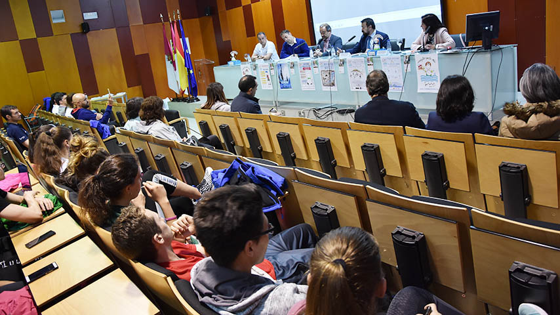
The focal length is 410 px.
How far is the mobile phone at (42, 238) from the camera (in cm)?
252.7
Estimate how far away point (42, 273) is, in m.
2.133
